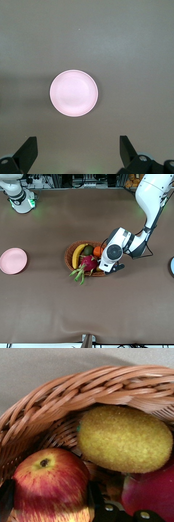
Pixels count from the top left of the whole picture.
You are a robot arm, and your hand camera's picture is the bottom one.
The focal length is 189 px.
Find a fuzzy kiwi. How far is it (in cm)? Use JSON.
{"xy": [125, 438], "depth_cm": 11.5}
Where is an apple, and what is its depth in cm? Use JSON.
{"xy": [49, 491], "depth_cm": 13.5}
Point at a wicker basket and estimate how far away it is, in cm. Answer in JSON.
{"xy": [27, 413], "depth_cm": 11.9}
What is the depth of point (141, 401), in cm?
11.6
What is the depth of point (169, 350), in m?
0.150
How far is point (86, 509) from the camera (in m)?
0.140
